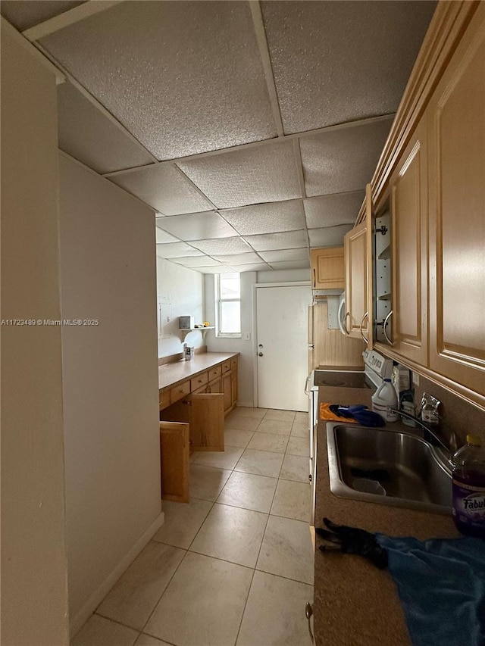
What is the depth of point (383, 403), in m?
1.612
